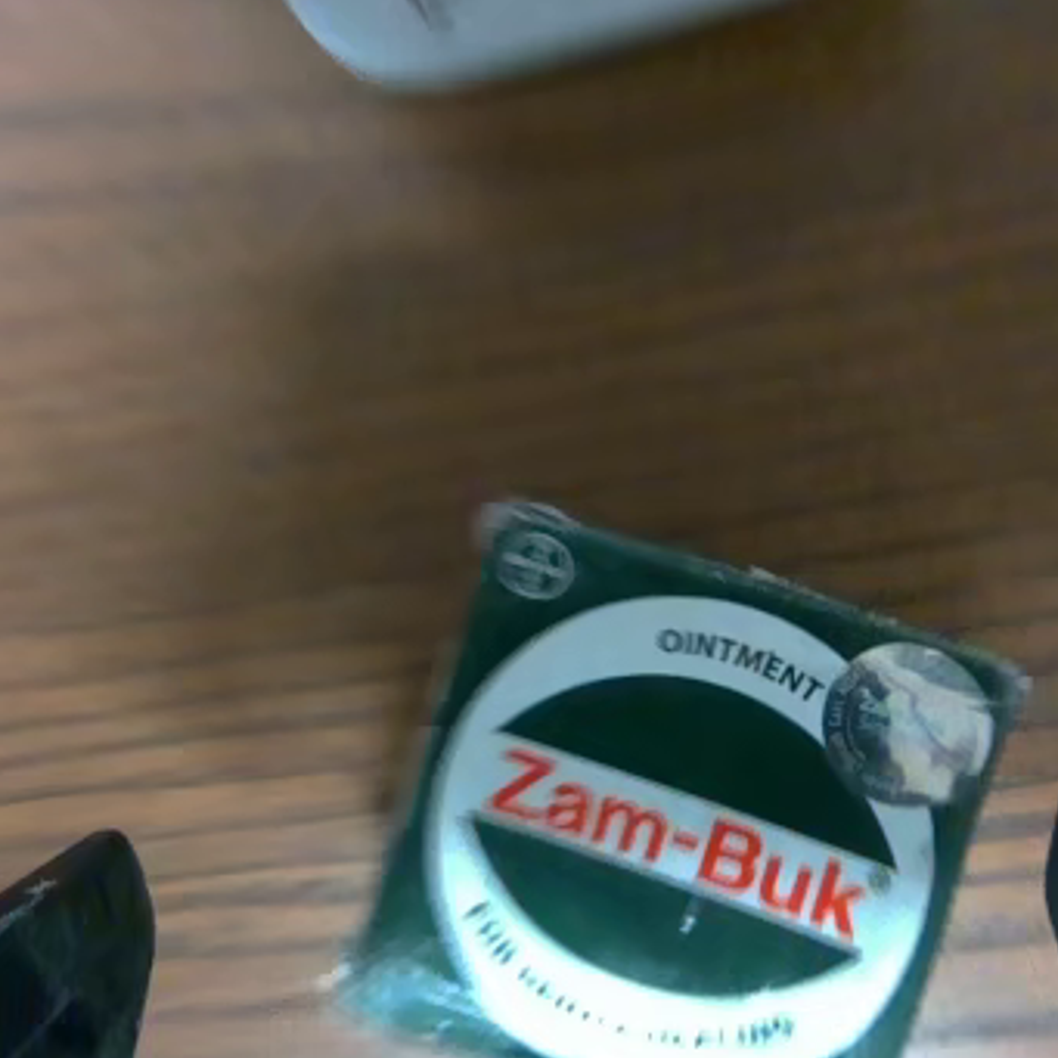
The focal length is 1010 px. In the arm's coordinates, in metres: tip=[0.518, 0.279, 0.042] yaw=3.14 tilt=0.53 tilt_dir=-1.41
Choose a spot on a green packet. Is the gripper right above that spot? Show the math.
Green packet: at (681, 848)
Where the gripper would land: (584, 865)
Error right in the image ≈ 0.010 m
Error up in the image ≈ 0.001 m
Image right, in the arm's axes = (cos(yaw), sin(yaw)) = (cos(3.14), sin(3.14)) = (-1.000, 0.002)
Image up, in the arm's axes = (-sin(yaw), cos(yaw)) = (-0.002, -1.000)
Move = error right × image right + error up × image up = 0.010 × (-1.000, 0.002) + 0.001 × (-0.002, -1.000) = (-0.010, -0.001) m
Target = tip + move = (0.518, 0.279) + (-0.010, -0.001) = (0.508, 0.278) m
Distance to move = √((-0.010)² + (-0.001)²) = 0.010 m
Lined up (within 0.02 m)? 0.010 < 0.02, so yes
